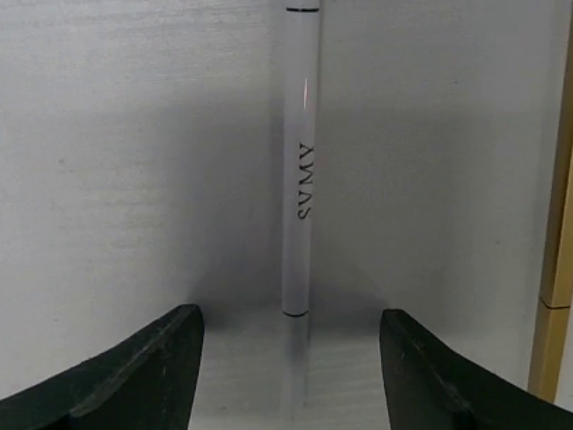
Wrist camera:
From where the picture was taken, pixel (189, 48) is about 11.9 cm away.
Looking through the camera, pixel (115, 136) is about 12.8 cm away.
Looking at pixel (289, 301) and pixel (395, 58), the camera sits closer to pixel (395, 58).
From the viewpoint of this photo, pixel (44, 189) is 13.4 cm away.
